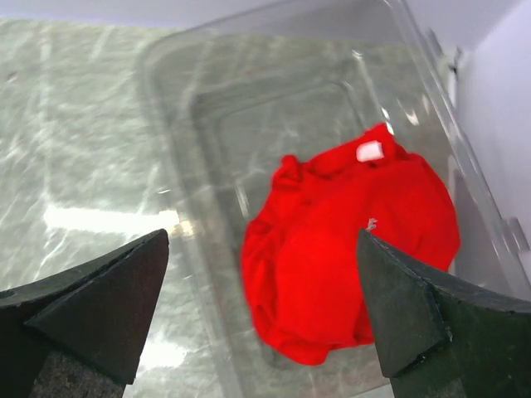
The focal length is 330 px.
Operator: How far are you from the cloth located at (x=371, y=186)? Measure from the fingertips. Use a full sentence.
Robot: Measured at the fingertips, my distance to the cloth is 0.208 metres.
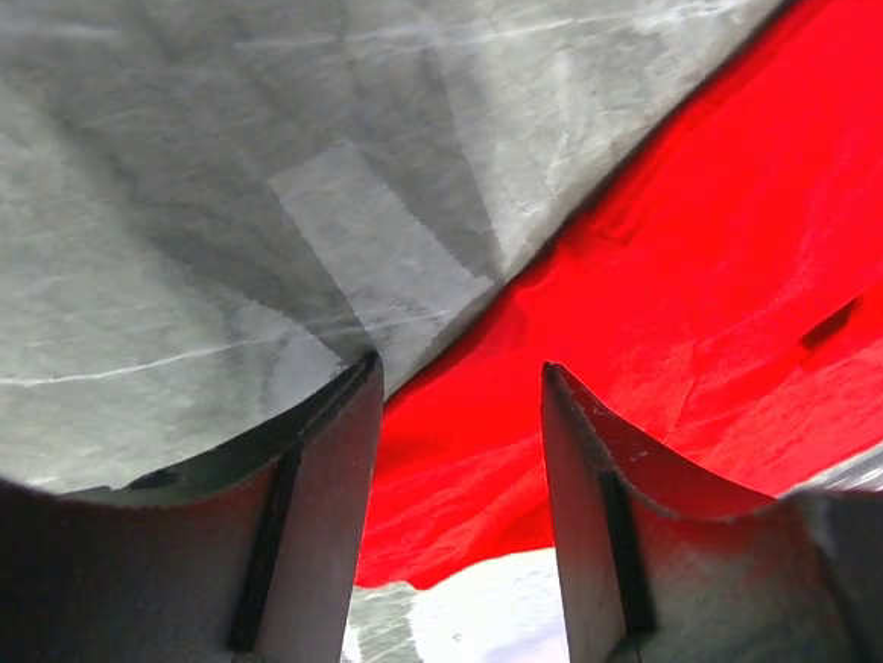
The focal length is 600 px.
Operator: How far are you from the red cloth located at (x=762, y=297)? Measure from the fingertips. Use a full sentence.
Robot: Measured at the fingertips, my distance to the red cloth is 0.101 metres.
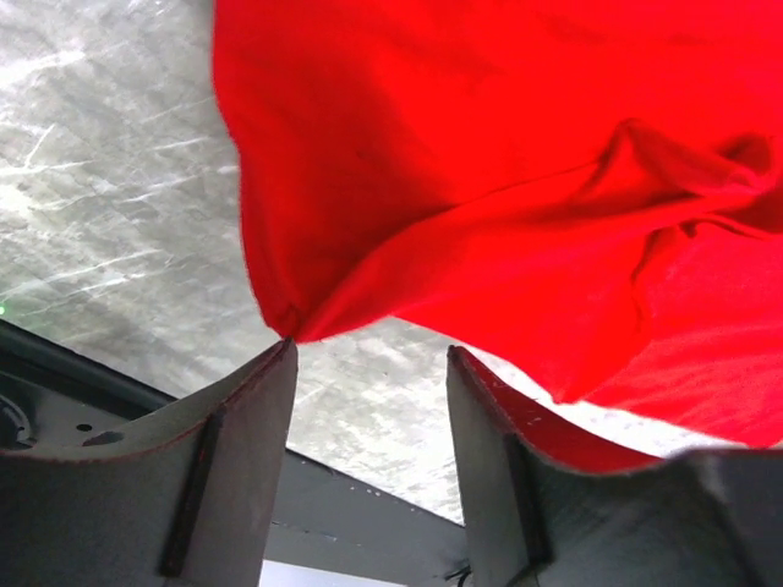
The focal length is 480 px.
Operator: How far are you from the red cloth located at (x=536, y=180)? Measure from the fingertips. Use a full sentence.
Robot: Measured at the fingertips, my distance to the red cloth is 0.091 metres.
